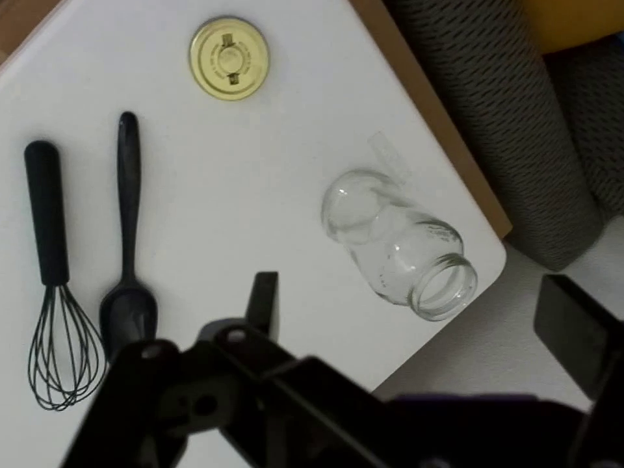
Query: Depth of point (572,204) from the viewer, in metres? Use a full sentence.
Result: The depth of point (572,204) is 0.762 m.
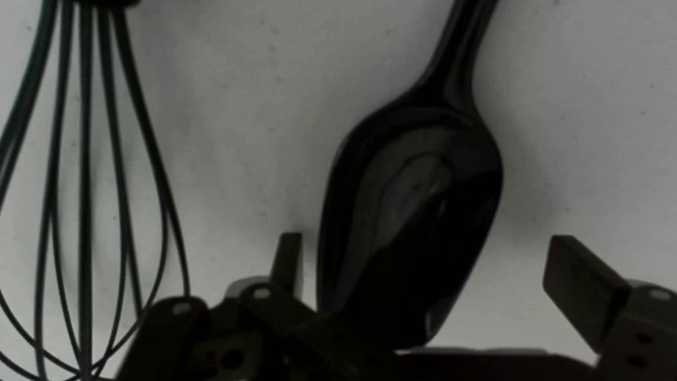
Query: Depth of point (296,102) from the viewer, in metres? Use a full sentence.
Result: The depth of point (296,102) is 0.132 m.
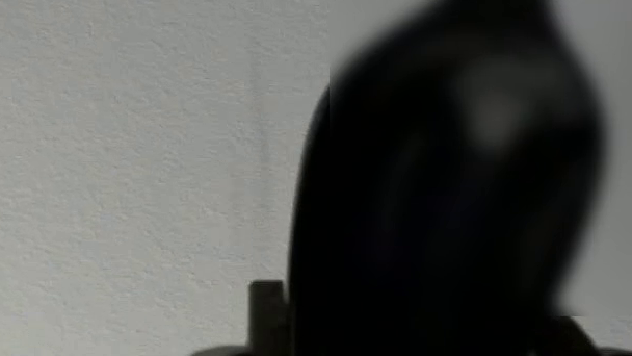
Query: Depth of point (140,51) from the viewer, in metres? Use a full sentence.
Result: The depth of point (140,51) is 0.508 m.
